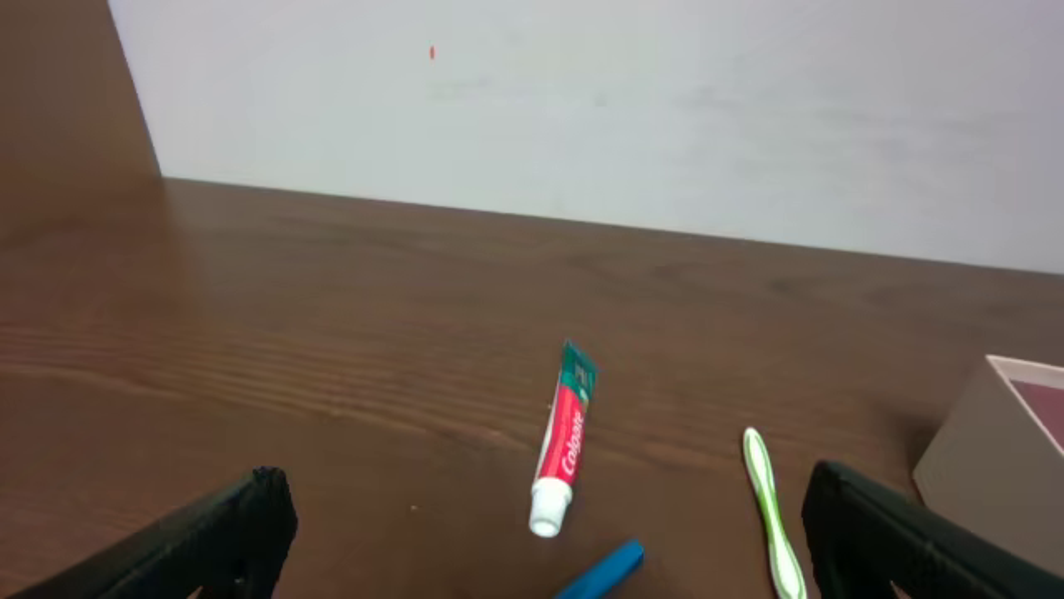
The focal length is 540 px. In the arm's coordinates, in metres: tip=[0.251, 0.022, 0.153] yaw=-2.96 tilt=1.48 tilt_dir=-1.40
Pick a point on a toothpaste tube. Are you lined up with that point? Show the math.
Toothpaste tube: at (562, 440)
Going straight down, the gripper lands: below the image
Offset right in the image ≈ 0.028 m
Offset up in the image ≈ 0.156 m
Image right, in the arm's axes = (cos(yaw), sin(yaw)) = (cos(-2.96), sin(-2.96)) = (-0.984, -0.181)
Image up, in the arm's axes = (-sin(yaw), cos(yaw)) = (0.181, -0.984)
Move = offset right × image right + offset up × image up = 0.028 × (-0.984, -0.181) + 0.156 × (0.181, -0.984) = (0.001, -0.159) m
New position = tip + move = (0.251, 0.022) + (0.001, -0.159) = (0.252, -0.137) m
Length of the move = √(0.001² + (-0.159)²) = 0.159 m
Lined up (within 0.02 m)? 0.159 ≥ 0.02, so no
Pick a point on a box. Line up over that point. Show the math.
Box: at (988, 475)
Going straight down, the gripper lands: below the image
Offset right in the image ≈ 0.222 m
Offset up in the image ≈ 0.109 m
Image right, in the arm's axes = (cos(yaw), sin(yaw)) = (cos(-2.96), sin(-2.96)) = (-0.984, -0.181)
Image up, in the arm's axes = (-sin(yaw), cos(yaw)) = (0.181, -0.984)
Move = offset right × image right + offset up × image up = 0.222 × (-0.984, -0.181) + 0.109 × (0.181, -0.984) = (-0.199, -0.147) m
New position = tip + move = (0.251, 0.022) + (-0.199, -0.147) = (0.052, -0.125) m
Length of the move = √((-0.199)² + (-0.147)²) = 0.247 m
Lined up already (within 0.02 m)? 0.247 ≥ 0.02, so no
